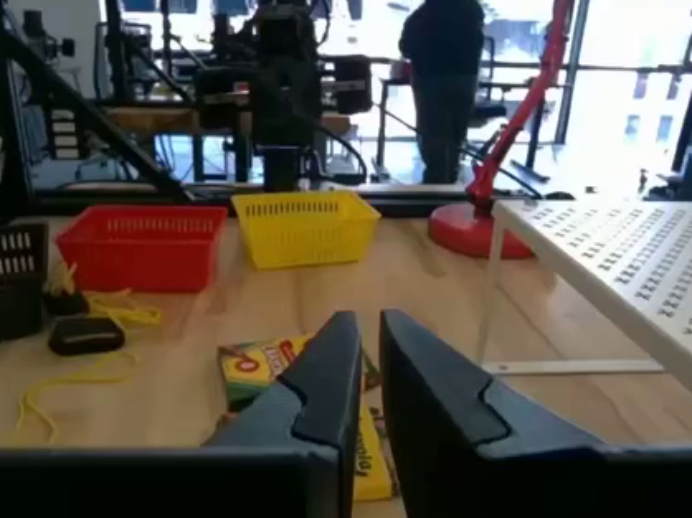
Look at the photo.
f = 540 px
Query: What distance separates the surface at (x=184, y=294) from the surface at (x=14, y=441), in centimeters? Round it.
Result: about 21 centimeters
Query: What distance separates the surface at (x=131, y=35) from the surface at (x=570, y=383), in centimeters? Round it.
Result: about 189 centimeters
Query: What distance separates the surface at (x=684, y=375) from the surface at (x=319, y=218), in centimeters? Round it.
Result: about 43 centimeters
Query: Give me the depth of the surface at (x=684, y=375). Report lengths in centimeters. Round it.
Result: about 20 centimeters
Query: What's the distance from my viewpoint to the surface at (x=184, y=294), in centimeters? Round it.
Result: about 52 centimeters
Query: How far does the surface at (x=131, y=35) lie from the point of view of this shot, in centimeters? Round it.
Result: about 182 centimeters
